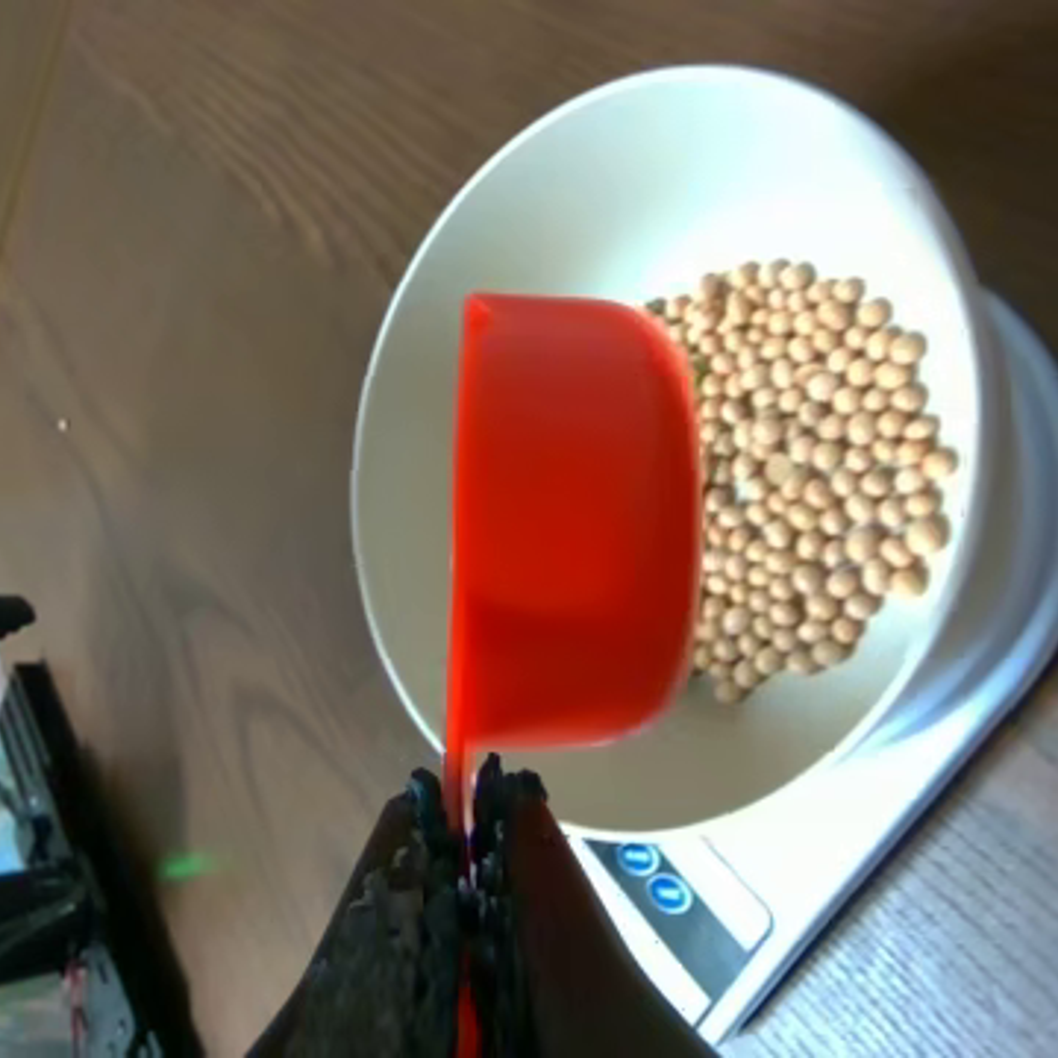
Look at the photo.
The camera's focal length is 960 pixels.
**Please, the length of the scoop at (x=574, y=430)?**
50 millimetres

